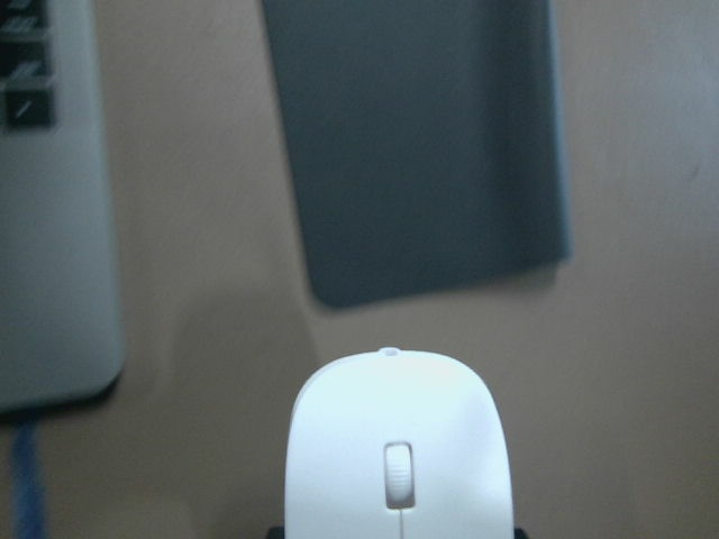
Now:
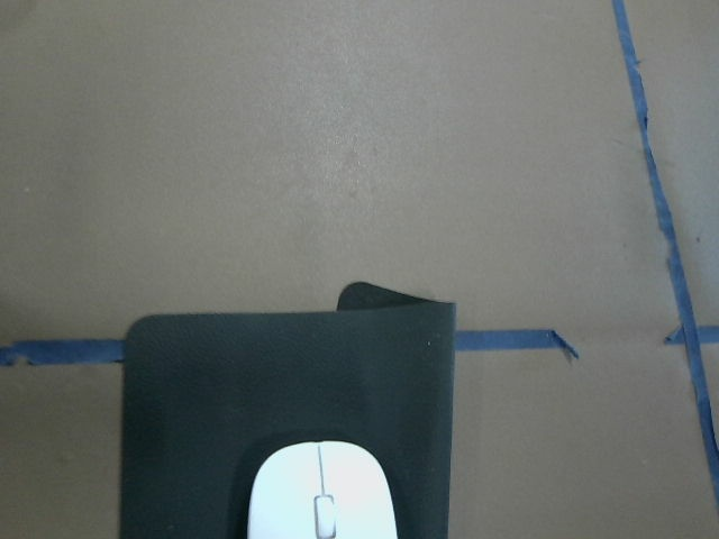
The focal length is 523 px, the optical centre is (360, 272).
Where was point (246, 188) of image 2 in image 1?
out of view
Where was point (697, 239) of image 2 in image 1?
out of view
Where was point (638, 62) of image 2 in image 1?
out of view
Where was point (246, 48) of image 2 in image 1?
out of view
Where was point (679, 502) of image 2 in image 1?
out of view
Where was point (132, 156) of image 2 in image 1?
out of view
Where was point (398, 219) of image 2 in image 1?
out of view
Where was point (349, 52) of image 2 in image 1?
out of view
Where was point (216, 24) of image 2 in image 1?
out of view
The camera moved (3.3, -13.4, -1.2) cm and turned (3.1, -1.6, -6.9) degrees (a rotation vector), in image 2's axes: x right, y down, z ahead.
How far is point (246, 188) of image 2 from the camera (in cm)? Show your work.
Match in image 1: out of view, so can't triangulate
Depth ≈ 26.8 cm
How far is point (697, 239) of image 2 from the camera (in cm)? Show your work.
Match in image 1: out of view, so can't triangulate
Depth ≈ 33.9 cm
